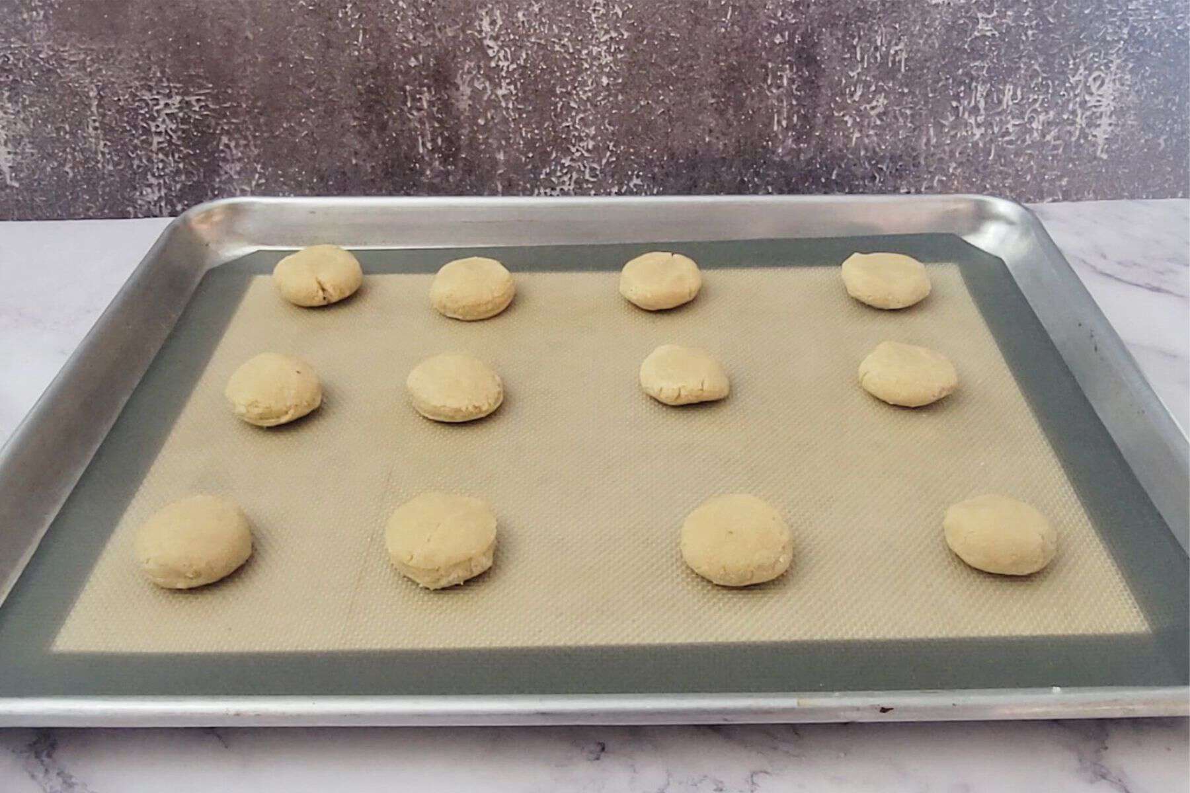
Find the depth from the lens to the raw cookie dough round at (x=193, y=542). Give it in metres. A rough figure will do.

0.49 m

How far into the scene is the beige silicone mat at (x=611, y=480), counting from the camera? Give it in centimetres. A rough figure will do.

54 cm

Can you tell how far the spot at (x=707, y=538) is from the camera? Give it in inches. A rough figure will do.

20 in

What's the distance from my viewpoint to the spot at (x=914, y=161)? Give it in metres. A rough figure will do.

0.69 m

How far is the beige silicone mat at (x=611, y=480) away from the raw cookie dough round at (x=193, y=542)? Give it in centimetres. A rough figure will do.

16 cm

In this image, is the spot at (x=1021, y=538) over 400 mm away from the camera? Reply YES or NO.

YES

